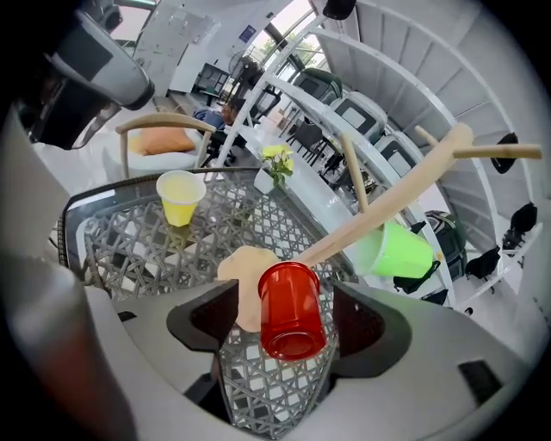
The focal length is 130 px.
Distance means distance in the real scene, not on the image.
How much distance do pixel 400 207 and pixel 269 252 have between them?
0.25 m

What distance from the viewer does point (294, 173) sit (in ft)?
2.54

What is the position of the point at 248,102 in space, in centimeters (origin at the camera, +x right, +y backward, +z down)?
(-21.0, -63.7, -72.6)

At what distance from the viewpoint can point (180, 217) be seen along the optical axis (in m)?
0.18

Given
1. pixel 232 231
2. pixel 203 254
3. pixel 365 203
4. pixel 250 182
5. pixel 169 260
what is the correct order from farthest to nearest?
pixel 250 182
pixel 232 231
pixel 203 254
pixel 169 260
pixel 365 203

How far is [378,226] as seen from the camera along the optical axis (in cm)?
10.0

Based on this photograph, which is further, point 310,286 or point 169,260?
point 169,260

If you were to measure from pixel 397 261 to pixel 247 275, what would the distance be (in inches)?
8.59

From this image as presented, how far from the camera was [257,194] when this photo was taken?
0.42 metres

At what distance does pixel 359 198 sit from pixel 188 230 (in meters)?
0.27

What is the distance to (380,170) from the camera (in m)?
0.48

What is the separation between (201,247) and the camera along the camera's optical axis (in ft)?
0.70

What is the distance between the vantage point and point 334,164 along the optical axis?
358.3cm

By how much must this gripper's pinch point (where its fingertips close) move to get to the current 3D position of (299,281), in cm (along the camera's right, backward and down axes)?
(2.4, -1.5, 0.8)

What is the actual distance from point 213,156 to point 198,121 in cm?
101.9

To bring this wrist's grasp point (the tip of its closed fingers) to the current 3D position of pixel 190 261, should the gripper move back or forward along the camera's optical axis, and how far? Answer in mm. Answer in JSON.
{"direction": "forward", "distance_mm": 82}

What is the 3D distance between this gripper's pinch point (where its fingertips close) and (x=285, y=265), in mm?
33

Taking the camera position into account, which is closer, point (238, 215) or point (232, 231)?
point (232, 231)

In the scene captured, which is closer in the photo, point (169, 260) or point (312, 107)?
point (169, 260)

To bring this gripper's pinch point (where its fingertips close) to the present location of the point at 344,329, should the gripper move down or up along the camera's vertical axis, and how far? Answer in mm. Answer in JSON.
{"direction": "down", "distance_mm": 18}

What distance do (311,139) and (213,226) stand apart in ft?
6.62

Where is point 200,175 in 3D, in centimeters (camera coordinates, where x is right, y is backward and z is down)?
(-22.0, -30.6, -11.8)

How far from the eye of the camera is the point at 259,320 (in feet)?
0.58

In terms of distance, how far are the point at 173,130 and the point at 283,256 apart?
4.251 feet

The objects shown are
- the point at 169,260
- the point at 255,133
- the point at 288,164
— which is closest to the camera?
the point at 169,260

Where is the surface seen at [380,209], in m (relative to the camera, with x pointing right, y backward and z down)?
(0.082, -0.093, -0.008)

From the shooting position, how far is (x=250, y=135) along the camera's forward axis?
28.58 inches
